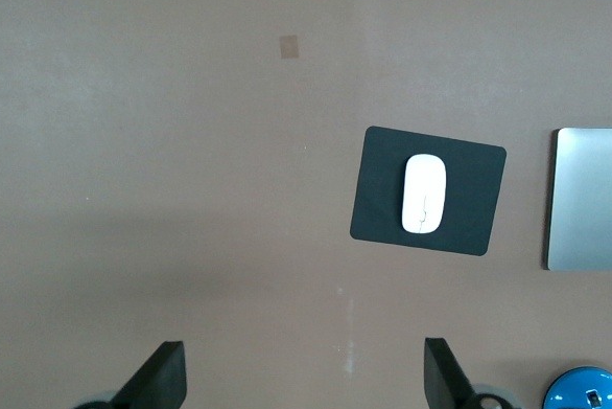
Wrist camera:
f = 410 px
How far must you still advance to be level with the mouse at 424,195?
16.2 in
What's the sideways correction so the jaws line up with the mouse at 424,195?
5.5 in to the right
